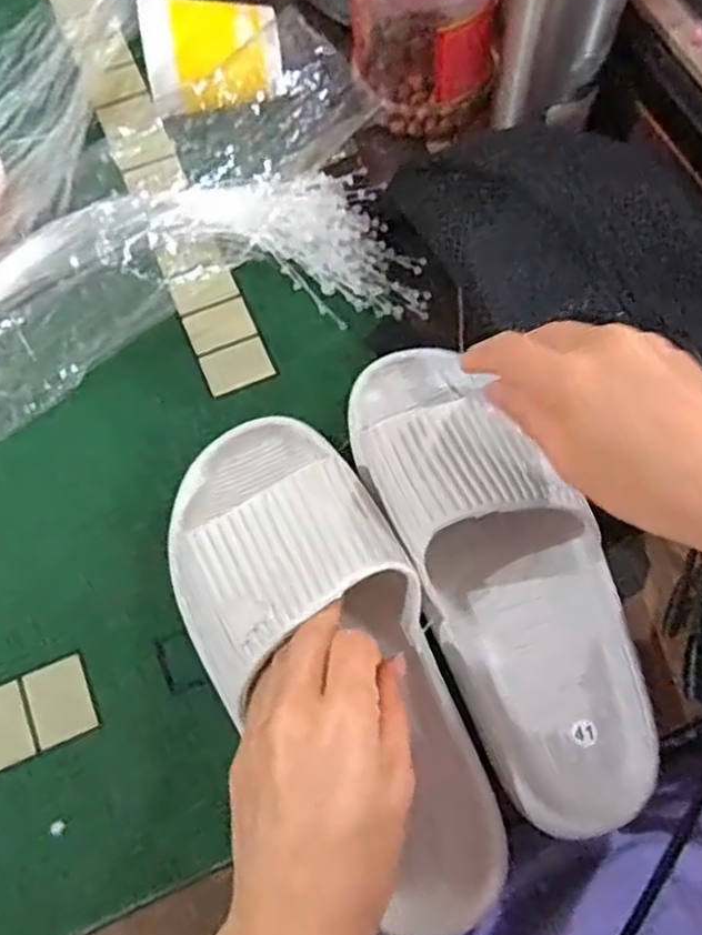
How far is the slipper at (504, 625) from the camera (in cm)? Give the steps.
Edges: (411, 350), (625, 826)
Actual size across the view ≈ 26.0 cm
Size in the image = √((625 - 411)² + (826 - 350)²) = 522 px
Focal length ≈ 780 px
Distance from the camera = focal length × actual size / size in the image = 780 × 26.0 / 522 = 38.9 cm
